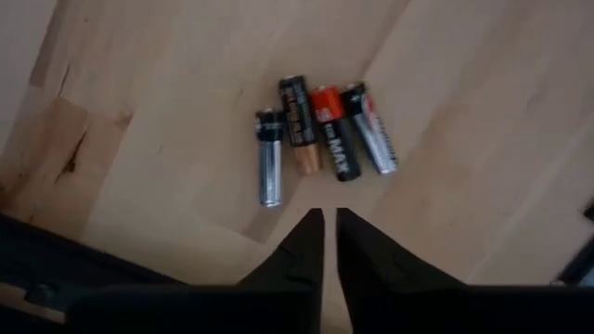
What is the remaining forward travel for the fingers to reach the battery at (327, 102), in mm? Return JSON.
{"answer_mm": 60}
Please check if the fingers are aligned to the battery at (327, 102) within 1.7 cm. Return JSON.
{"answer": false}
